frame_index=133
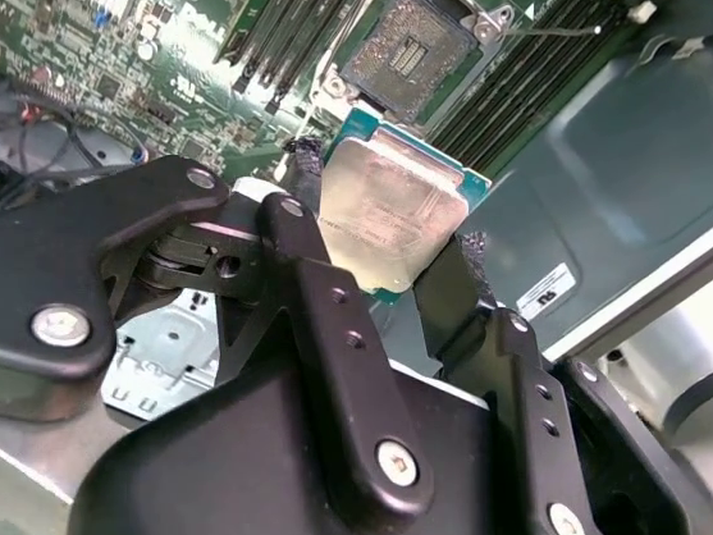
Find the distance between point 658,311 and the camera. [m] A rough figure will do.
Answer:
That's 0.19 m.
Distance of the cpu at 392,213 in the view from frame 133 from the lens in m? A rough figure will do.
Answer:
The camera is 0.14 m from the cpu at 392,213 in the view from frame 133.
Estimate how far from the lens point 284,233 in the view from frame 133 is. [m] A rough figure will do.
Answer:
Close to 0.10 m.
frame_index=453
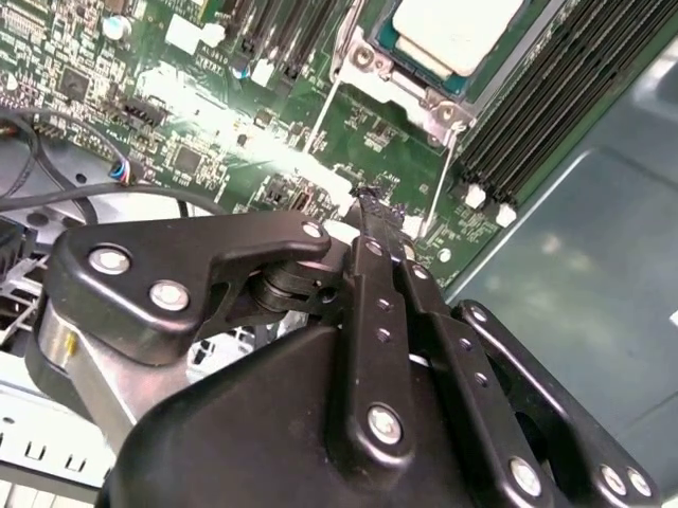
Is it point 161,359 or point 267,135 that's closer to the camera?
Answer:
Point 161,359 is closest.
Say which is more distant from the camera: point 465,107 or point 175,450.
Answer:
Looks like point 465,107.
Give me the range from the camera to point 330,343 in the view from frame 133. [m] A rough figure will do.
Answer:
It's roughly 0.07 m from the lens.
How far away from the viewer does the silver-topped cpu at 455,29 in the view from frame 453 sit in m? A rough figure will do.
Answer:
I'd estimate 0.17 m.
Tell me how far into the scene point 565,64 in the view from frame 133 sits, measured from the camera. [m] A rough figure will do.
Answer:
0.28 m from the camera.
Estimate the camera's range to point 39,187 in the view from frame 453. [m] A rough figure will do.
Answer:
Its depth is about 0.21 m.
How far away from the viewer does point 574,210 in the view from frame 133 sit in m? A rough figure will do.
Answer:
It's about 0.25 m away.
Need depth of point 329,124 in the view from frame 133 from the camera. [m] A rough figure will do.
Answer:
Around 0.30 m.
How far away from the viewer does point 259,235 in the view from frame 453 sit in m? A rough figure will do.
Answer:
It's about 0.10 m away.
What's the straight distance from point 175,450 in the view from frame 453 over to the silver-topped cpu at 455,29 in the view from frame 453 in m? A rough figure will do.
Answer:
Roughly 0.18 m.
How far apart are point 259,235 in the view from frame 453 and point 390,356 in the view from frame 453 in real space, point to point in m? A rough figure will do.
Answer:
Estimated: 0.04 m.
